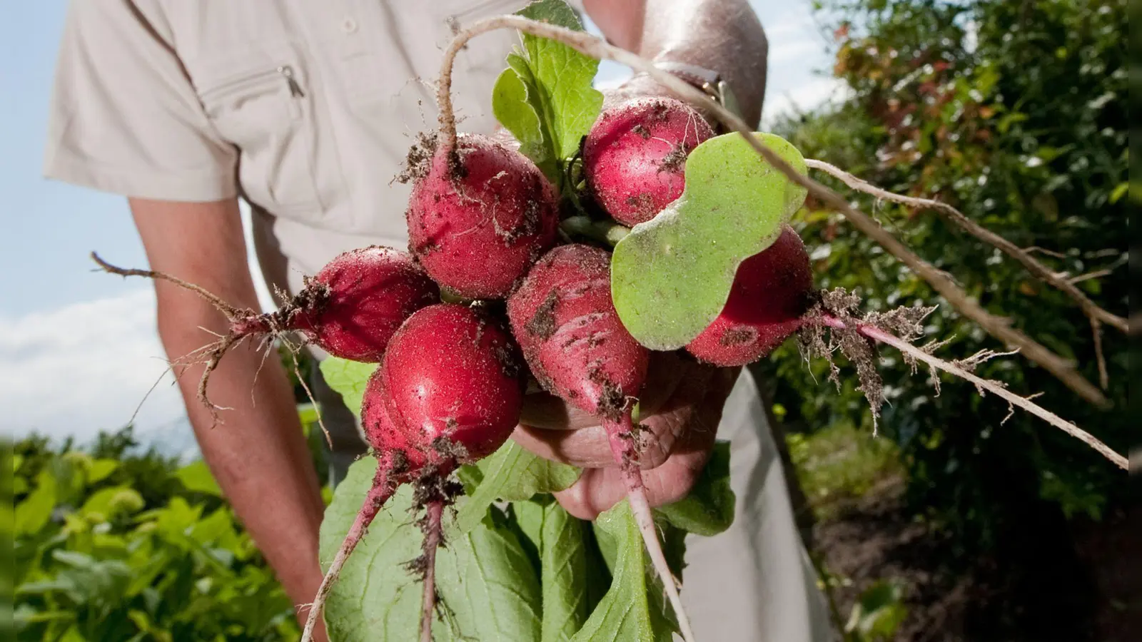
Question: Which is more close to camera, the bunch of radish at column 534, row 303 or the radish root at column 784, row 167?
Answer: The radish root

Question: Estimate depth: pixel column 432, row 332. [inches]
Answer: 11.5 inches

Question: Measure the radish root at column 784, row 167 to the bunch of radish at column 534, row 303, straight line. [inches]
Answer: 4.4 inches

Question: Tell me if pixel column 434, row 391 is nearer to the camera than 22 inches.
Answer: Yes

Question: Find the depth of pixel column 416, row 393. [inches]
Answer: 11.4 inches

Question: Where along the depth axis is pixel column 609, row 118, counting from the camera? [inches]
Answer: 11.9 inches

